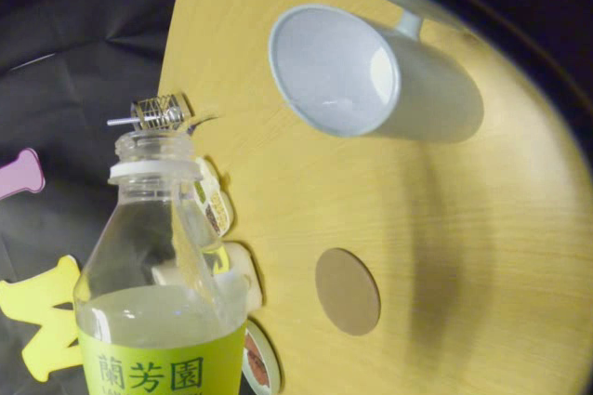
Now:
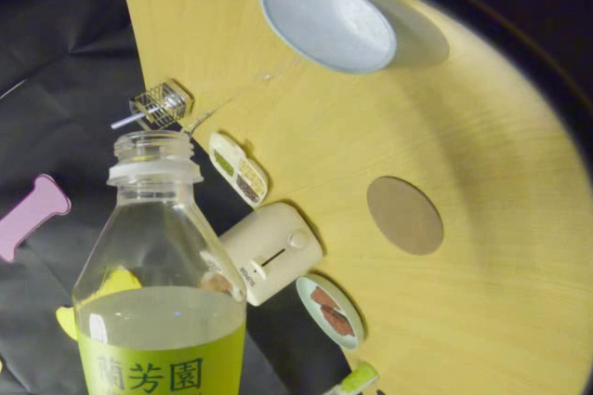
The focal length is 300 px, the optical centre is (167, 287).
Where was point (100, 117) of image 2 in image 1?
[104, 110]
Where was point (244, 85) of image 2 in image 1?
[246, 119]
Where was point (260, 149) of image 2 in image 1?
[236, 185]
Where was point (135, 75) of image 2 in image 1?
[152, 79]
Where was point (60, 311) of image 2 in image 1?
[1, 285]
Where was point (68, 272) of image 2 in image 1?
[21, 249]
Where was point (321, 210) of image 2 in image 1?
[271, 262]
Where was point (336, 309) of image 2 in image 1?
[259, 358]
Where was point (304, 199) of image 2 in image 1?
[260, 247]
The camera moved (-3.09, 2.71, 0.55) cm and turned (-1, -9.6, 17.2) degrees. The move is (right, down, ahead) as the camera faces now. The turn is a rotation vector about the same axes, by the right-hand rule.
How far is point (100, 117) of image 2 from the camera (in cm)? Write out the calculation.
Match in image 1: (104, 110)
Lens distortion: too large to triangulate
Depth ≈ 66.3 cm
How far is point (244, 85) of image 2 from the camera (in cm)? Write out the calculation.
Match in image 1: (246, 119)
Lens distortion: too large to triangulate
Depth ≈ 32.4 cm
